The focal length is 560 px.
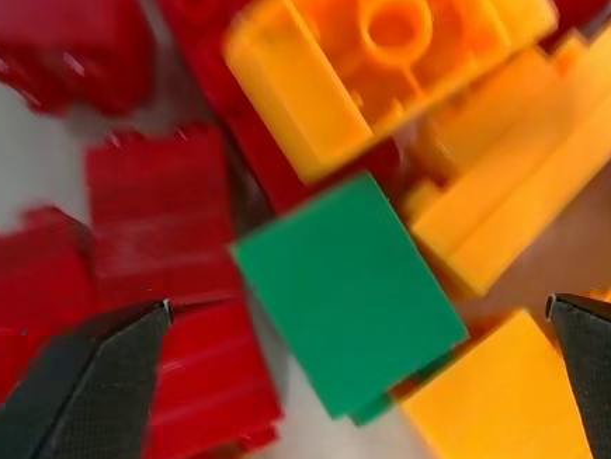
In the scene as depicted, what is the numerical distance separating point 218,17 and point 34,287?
2.71 inches

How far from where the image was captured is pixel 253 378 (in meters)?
0.114

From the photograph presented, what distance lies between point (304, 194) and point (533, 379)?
2.35 inches

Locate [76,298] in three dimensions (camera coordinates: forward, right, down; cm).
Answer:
(11.4, -4.6, 1.4)

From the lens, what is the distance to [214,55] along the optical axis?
0.123m

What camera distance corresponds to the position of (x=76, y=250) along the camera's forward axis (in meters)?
0.117

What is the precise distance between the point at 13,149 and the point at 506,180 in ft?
0.379

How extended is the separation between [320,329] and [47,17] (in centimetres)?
8.1

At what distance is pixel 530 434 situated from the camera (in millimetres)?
102

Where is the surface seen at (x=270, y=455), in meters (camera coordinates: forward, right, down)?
(0.127, -0.008, 0.053)

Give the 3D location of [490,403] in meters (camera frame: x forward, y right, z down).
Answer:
(0.103, 0.036, 0.034)

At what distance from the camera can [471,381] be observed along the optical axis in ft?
0.342

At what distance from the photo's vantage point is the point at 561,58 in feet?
0.377

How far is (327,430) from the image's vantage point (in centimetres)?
12.8

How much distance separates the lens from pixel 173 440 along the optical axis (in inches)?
4.34

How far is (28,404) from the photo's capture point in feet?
0.208

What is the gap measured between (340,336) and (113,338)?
0.042 metres
